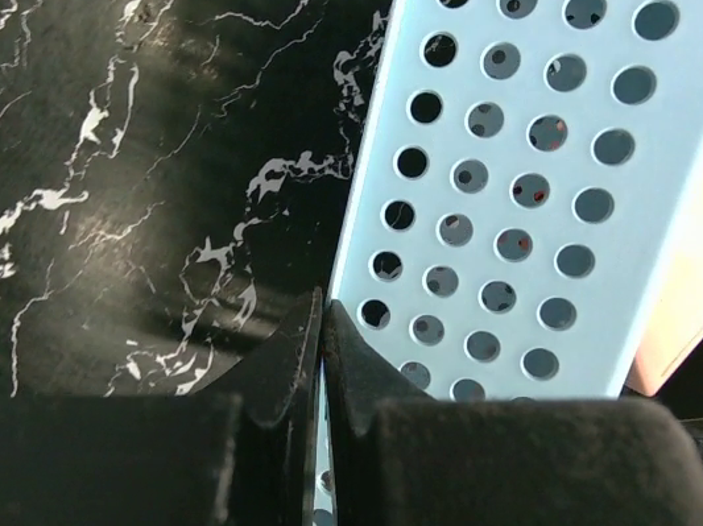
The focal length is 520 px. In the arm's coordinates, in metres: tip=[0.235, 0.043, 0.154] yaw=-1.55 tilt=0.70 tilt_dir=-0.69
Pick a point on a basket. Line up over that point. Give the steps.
Basket: pixel (536, 170)
Where the gripper would land: (194, 191)
Offset right in the image ≈ 0.047 m
Offset up in the image ≈ 0.040 m
Image right, in the arm's axes = (cos(yaw), sin(yaw)) = (cos(-1.55), sin(-1.55)) = (0.021, -1.000)
Image up, in the arm's axes = (-sin(yaw), cos(yaw)) = (1.000, 0.021)
Move = offset right × image right + offset up × image up = 0.047 × (0.021, -1.000) + 0.040 × (1.000, 0.021) = (0.041, -0.046) m
Goal = tip + move = (0.235, 0.043) + (0.041, -0.046) = (0.276, -0.003) m
Length of the move = √(0.041² + (-0.046)²) = 0.062 m
Lined up before moving (within 0.02 m)? 0.062 ≥ 0.02, so no
